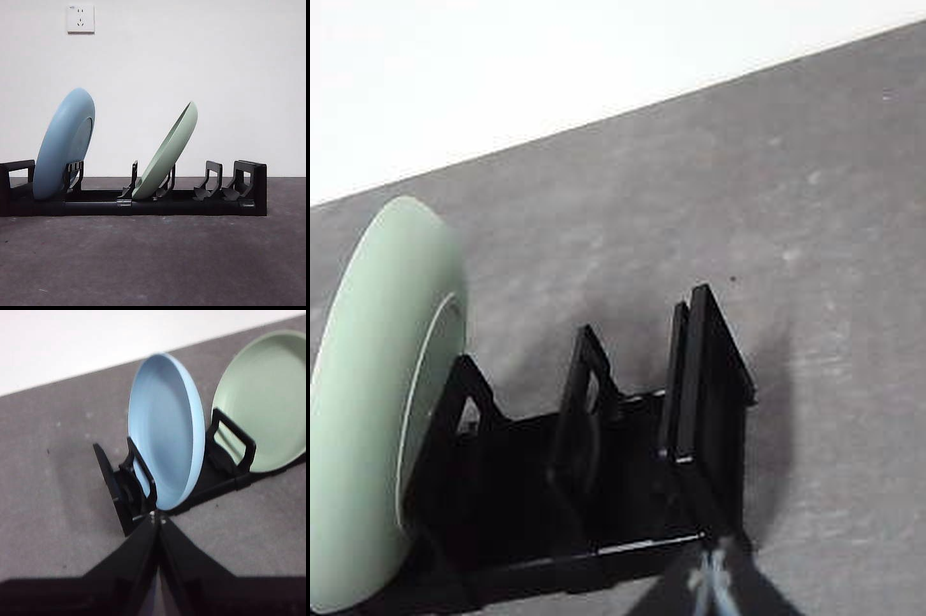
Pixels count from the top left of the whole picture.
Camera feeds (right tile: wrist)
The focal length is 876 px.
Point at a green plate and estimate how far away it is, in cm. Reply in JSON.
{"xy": [381, 402], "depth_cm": 34.6}
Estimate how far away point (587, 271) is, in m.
0.632
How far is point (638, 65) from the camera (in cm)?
77.7
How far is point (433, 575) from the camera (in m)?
0.428
